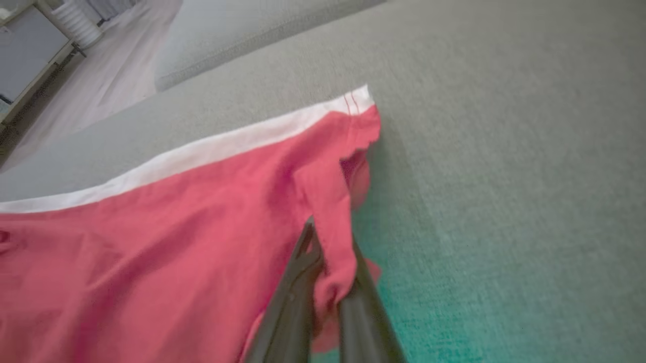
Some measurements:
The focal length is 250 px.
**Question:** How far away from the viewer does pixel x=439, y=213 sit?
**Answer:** about 12.6 cm

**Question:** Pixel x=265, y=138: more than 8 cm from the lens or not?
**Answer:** yep

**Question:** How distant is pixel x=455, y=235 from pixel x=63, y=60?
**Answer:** about 313.6 cm

